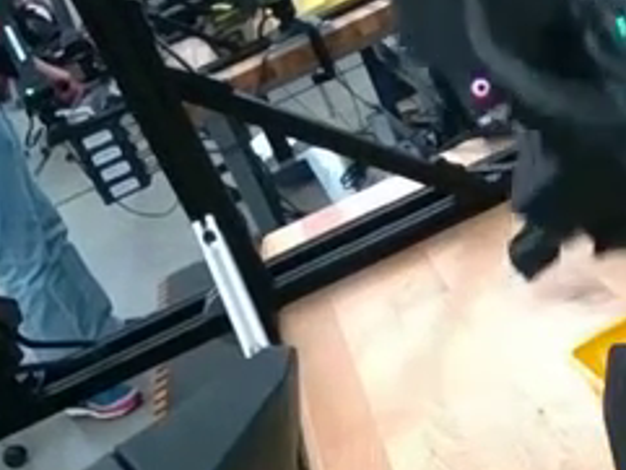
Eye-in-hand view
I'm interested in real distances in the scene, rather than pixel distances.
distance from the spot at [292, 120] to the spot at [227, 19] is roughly 162 centimeters
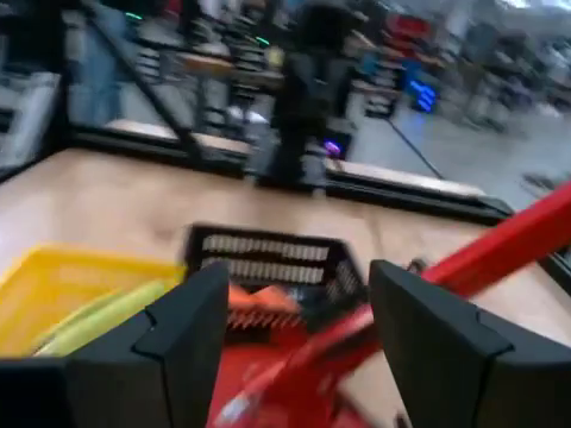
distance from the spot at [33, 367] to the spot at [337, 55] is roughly 39 centimeters
